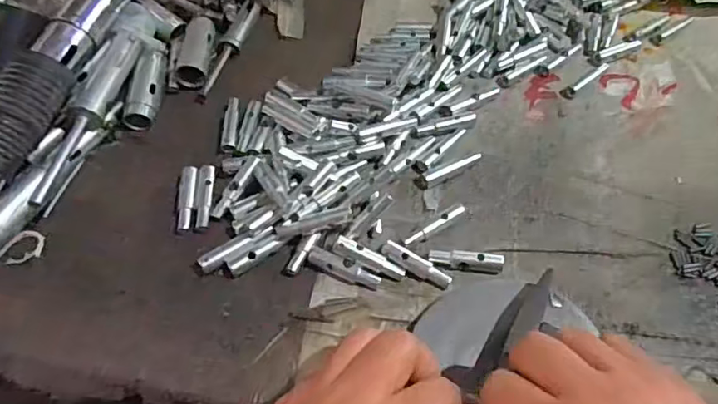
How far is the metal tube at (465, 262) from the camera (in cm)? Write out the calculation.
Edges: (426, 257), (504, 264)
Real span ~ 5.3 cm
Apparent span = sqrt((504 - 426)**2 + (264 - 257)**2) = 78 px
Focal length ~ 540 px
Distance = focal length * real span / apparent span = 540 * 5.3 / 78 = 36.7 cm
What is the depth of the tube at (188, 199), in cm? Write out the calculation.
Edges: (189, 166), (183, 231)
Real span ~ 4.6 cm
Apparent span = sqrt((189 - 183)**2 + (231 - 166)**2) = 65 px
Distance = focal length * real span / apparent span = 540 * 4.6 / 65 = 38.2 cm
